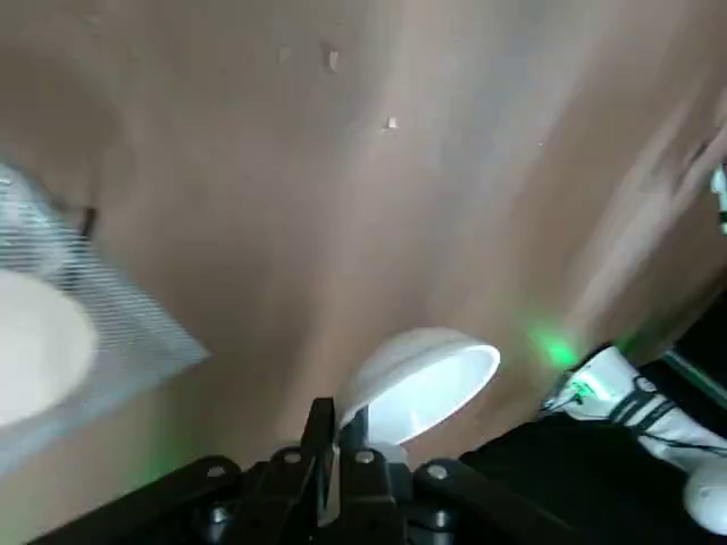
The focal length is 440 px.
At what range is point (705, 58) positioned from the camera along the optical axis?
1.658 feet

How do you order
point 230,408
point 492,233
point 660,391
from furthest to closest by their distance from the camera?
point 660,391 > point 492,233 > point 230,408

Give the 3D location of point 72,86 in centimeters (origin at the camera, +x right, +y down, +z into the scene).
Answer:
(-15.0, -9.8, 22.3)

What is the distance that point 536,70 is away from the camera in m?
0.38

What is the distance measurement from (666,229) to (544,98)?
532 millimetres

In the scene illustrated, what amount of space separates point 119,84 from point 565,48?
353mm

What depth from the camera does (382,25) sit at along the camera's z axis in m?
0.29

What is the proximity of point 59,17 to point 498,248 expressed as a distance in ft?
1.47

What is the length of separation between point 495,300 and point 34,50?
542mm

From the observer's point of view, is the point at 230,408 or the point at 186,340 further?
the point at 230,408

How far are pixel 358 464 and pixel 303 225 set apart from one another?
0.27 m

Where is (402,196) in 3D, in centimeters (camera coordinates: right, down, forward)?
(3.3, -7.3, 39.3)

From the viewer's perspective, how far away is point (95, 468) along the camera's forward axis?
40.6cm

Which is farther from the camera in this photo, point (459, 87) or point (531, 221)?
point (531, 221)

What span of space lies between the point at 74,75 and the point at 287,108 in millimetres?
118

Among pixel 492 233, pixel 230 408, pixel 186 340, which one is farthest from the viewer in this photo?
pixel 492 233

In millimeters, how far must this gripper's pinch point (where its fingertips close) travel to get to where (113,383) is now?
104

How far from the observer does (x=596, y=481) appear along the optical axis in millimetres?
1023

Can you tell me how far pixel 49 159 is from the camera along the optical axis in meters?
0.24

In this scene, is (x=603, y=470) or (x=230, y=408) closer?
(x=230, y=408)

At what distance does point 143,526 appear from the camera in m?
0.09

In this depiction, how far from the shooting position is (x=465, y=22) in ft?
1.03

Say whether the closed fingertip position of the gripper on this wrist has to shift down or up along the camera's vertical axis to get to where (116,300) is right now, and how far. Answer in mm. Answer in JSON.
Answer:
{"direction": "up", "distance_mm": 43}

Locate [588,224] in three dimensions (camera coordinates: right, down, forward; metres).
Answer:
(0.312, -0.076, 0.612)

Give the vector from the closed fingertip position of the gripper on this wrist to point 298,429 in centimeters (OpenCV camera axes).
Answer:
(-7.6, 13.9, 39.5)

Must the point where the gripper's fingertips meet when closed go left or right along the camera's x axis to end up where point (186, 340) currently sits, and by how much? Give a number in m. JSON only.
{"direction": "left", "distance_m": 0.069}

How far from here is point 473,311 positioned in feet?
1.95
